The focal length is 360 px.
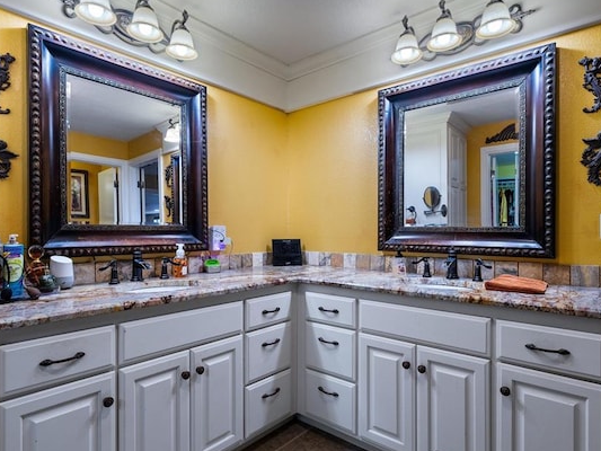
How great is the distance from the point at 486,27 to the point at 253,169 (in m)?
1.61

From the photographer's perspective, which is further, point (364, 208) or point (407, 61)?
point (364, 208)

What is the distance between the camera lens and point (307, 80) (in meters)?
2.73

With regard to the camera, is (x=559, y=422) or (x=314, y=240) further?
(x=314, y=240)

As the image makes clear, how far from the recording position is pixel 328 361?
1914 mm

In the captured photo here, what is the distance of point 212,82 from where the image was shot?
7.63ft

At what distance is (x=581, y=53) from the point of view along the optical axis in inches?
67.8

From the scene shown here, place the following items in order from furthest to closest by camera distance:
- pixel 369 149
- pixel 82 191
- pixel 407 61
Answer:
pixel 369 149 > pixel 407 61 > pixel 82 191

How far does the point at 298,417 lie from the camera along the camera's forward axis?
2.09 m

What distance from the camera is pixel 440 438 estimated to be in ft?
5.09

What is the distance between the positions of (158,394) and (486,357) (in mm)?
1319

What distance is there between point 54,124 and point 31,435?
1.28 meters

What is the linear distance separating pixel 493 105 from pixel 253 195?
159 cm

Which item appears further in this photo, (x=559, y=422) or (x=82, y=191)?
(x=82, y=191)

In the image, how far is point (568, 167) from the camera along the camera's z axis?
175cm

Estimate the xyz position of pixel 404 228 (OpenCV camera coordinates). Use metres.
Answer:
(0.65, 0.02, 2.27)

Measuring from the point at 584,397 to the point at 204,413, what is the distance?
1.46 metres

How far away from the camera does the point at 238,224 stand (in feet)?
8.21

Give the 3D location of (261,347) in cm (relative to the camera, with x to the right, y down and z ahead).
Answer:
(-20, 63, 184)

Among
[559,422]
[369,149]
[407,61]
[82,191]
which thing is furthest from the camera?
[369,149]

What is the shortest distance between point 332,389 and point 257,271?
0.84 meters

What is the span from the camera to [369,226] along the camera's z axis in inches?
96.2

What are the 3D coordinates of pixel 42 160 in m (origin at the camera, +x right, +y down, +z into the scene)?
(-1.17, -0.29, 1.59)
